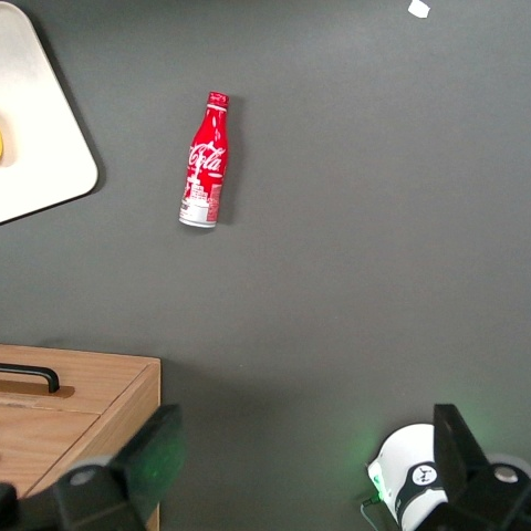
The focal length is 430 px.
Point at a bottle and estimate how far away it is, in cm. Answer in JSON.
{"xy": [208, 149], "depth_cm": 59.1}
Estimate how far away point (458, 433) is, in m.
0.117
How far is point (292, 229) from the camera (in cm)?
66.1
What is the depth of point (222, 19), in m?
0.590
